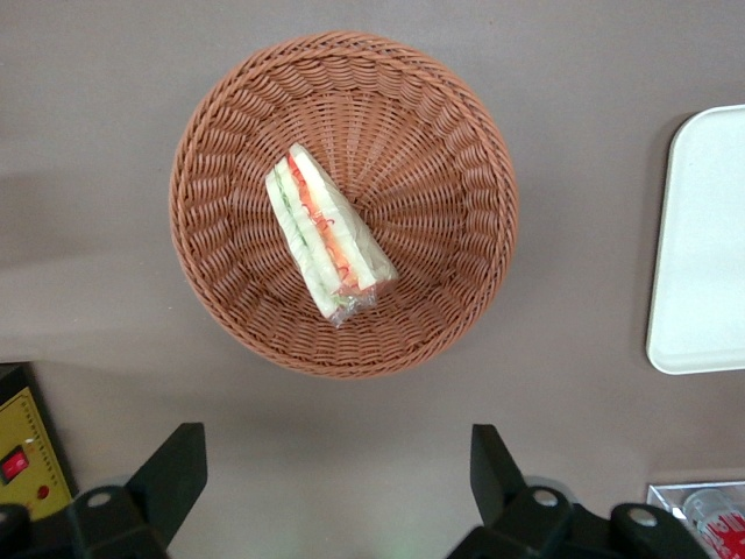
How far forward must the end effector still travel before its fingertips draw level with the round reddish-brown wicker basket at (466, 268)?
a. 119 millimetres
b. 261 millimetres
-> b.
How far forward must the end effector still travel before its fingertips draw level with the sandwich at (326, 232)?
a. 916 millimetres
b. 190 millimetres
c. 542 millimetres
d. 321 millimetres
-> b.
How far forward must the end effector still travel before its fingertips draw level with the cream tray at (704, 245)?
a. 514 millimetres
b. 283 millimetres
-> b.
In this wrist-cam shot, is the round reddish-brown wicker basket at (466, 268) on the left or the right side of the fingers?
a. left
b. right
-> b.
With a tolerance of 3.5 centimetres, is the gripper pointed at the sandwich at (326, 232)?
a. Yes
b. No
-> b.
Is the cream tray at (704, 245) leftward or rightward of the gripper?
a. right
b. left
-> a.
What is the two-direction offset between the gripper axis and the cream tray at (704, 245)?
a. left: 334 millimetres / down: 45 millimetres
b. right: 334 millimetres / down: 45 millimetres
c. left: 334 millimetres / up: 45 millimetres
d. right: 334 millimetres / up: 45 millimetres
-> d.
